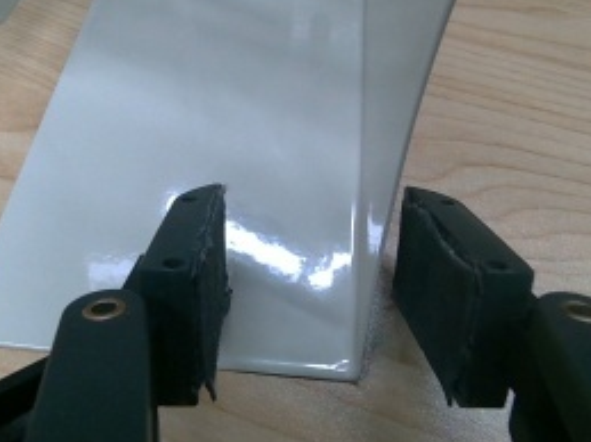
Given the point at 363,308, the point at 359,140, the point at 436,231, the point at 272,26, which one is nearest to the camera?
the point at 436,231

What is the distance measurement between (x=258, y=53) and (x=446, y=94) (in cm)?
5.5

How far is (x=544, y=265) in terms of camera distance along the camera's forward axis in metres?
0.115

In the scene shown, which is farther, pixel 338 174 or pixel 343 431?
pixel 338 174

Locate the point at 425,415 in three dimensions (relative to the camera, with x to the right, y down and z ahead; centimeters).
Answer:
(2.5, 3.8, 9.9)

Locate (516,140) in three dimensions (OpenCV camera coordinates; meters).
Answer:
(0.058, -0.021, 0.133)

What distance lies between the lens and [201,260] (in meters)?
0.072

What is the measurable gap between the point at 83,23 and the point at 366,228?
0.360ft

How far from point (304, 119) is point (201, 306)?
76mm

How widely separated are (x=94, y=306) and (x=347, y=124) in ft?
0.291

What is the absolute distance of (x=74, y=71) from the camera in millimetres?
141

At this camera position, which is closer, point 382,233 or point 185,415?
point 185,415

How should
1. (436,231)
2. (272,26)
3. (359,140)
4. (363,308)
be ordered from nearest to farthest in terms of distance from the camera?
(436,231) < (363,308) < (359,140) < (272,26)

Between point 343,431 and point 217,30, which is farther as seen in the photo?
point 217,30

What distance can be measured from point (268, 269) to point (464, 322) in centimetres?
5.1

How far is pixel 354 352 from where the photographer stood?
0.104 metres

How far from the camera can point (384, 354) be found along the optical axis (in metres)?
0.105

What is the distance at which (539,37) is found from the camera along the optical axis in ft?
0.500

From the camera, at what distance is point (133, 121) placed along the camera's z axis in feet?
0.435

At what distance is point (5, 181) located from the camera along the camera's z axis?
4.82 inches

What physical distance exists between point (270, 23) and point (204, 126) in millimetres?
44

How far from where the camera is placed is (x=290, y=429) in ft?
0.318

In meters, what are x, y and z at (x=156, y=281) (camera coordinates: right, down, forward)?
(-0.019, 0.008, 0.068)
